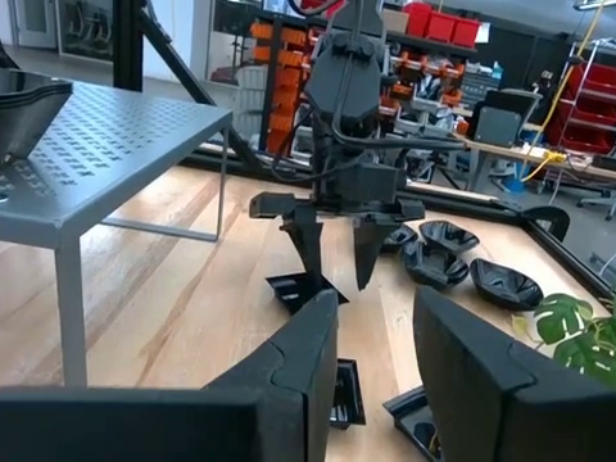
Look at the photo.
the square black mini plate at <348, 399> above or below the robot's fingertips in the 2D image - below
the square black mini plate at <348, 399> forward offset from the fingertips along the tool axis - 13.7 centimetres
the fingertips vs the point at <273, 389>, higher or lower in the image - higher
